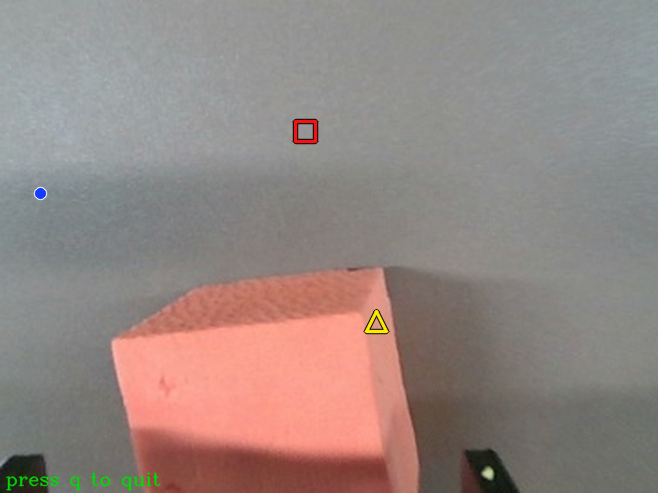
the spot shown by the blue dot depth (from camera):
0.221m
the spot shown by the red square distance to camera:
0.204m
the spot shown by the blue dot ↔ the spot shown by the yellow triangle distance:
0.120m
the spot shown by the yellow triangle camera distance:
0.171m
